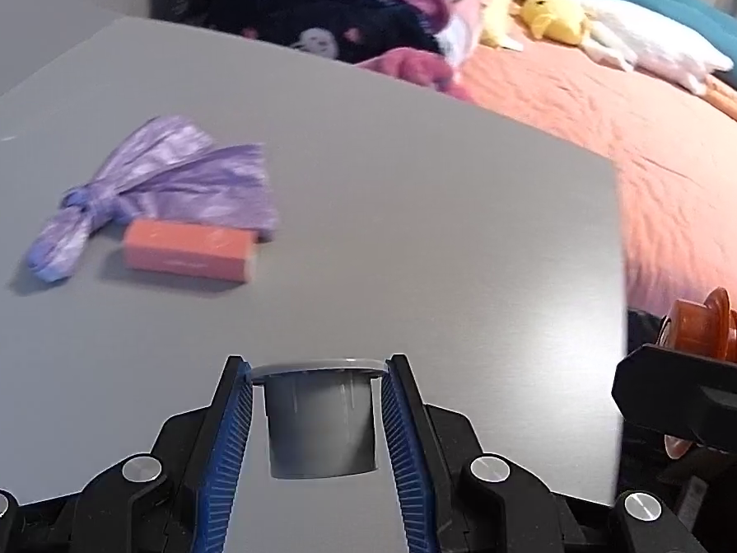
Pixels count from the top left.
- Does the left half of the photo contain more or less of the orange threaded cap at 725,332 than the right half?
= less
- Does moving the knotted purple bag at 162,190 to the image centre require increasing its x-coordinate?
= yes
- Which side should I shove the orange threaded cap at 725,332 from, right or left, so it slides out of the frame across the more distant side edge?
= right
